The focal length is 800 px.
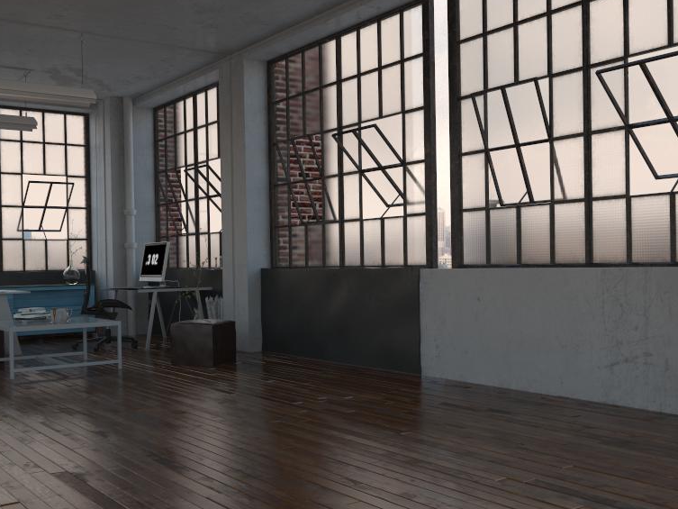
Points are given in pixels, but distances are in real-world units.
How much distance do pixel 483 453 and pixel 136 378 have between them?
3664 mm

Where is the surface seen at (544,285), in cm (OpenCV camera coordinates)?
(144, 22, 564)

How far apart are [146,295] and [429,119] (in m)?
5.83

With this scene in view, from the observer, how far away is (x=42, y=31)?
7.77 m

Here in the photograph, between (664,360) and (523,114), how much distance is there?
2.02 metres

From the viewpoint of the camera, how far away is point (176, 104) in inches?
421

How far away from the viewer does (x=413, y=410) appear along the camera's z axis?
509cm

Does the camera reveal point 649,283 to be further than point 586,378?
No

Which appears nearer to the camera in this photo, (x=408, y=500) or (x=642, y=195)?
(x=408, y=500)

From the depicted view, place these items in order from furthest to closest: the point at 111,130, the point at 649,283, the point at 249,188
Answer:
the point at 111,130, the point at 249,188, the point at 649,283

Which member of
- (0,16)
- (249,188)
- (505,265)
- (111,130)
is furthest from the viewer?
(111,130)

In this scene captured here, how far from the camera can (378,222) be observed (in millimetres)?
7313

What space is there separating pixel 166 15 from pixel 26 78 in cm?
320

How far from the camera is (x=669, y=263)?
16.4ft

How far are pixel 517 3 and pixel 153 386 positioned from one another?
404 centimetres

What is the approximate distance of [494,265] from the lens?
242 inches

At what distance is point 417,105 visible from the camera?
689 centimetres

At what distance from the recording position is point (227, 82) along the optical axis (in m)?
8.90

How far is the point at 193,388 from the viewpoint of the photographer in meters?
6.10

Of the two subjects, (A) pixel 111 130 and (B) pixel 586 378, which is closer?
(B) pixel 586 378

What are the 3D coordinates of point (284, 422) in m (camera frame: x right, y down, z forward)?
(-0.33, 1.01, 4.75)

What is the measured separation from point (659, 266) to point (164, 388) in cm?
366

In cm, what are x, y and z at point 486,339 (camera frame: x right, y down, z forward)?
(112, 64, 607)
